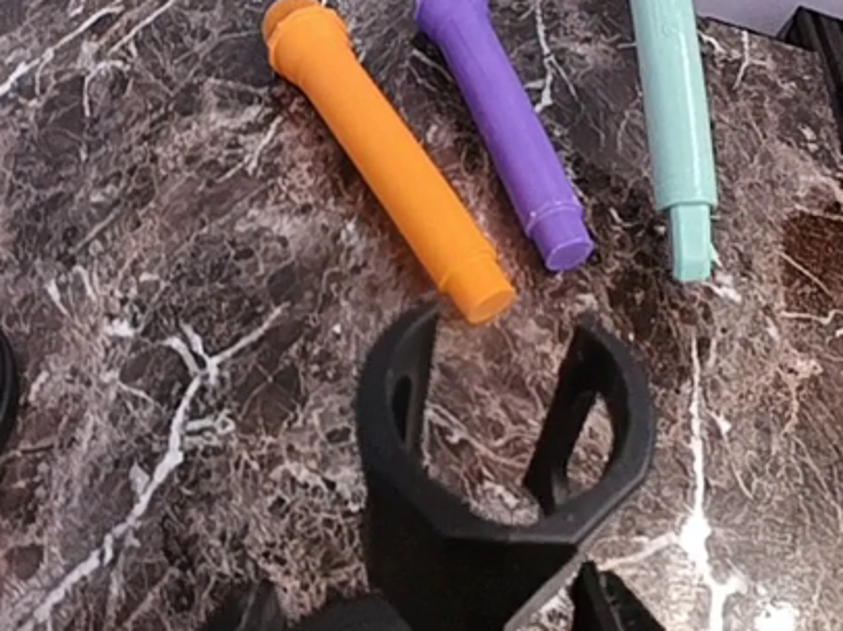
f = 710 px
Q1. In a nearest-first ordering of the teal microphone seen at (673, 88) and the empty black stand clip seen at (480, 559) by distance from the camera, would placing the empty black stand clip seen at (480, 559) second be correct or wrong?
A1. wrong

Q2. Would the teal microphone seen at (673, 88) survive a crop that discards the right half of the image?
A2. no

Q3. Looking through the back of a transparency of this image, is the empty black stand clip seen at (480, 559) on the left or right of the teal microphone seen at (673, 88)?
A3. right

